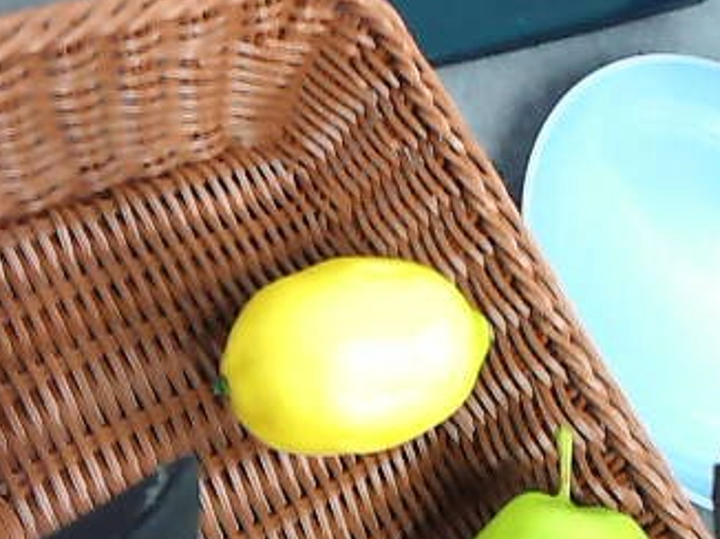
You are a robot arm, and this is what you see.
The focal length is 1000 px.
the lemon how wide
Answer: 0.077 m
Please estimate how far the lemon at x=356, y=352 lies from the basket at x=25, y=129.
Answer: 0.115 m
